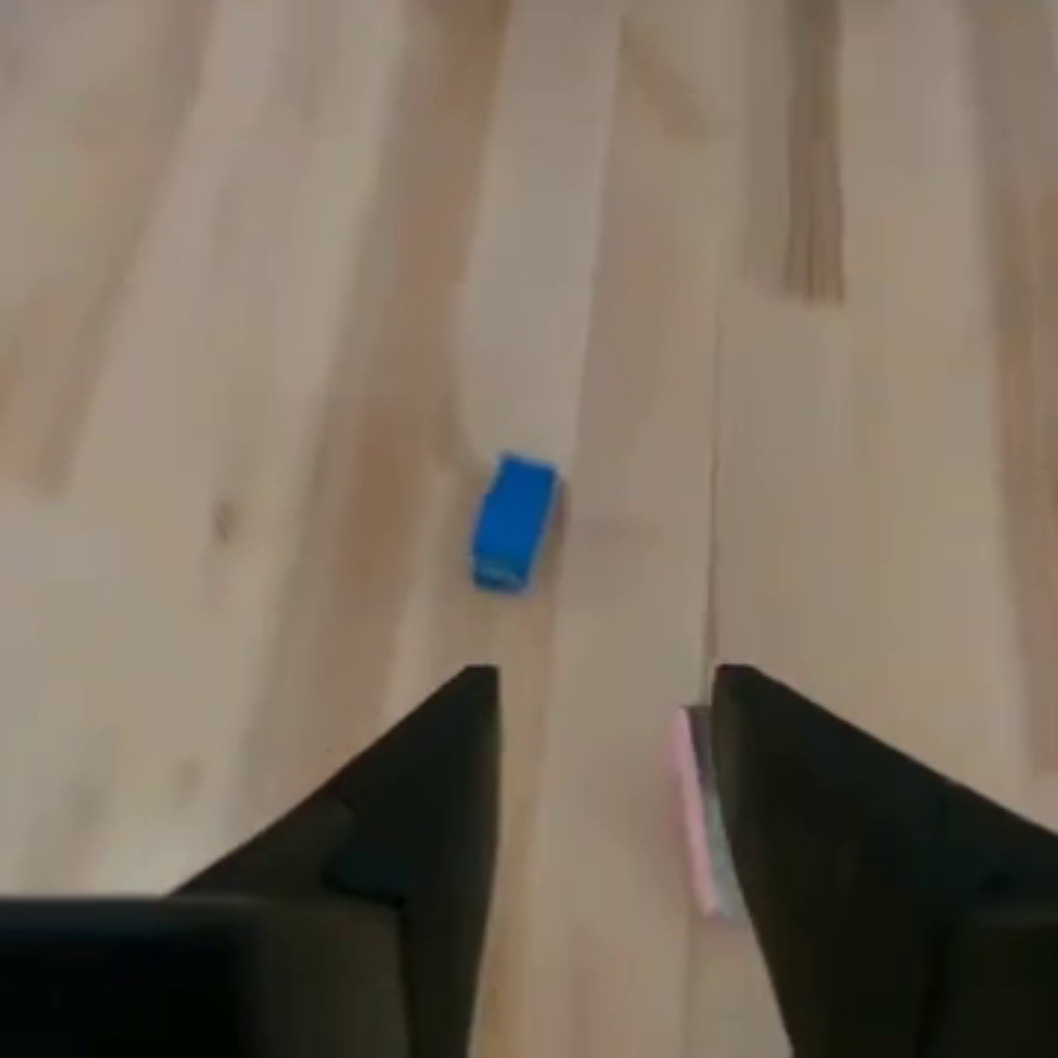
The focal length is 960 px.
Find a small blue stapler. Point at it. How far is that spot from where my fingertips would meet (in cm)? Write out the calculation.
Where the fingertips would meet: at (614, 704), depth: about 11.0 cm
Small blue stapler: at (515, 521), depth: about 26.8 cm
Forward = object depth - fingertip depth = 26.8 - 11.0 = 15.8 cm
Right of the fingertips: about -1.3 cm
Down from the fingertips: about -2.4 cm
Distance = sqrt(forward^2 + right^2 + down^2) = sqrt(15.8^2 + (-1.3)^2 + (-2.4)^2) = 16.0 cm
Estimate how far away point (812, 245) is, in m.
0.34
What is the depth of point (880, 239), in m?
0.34
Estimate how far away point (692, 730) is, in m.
0.26
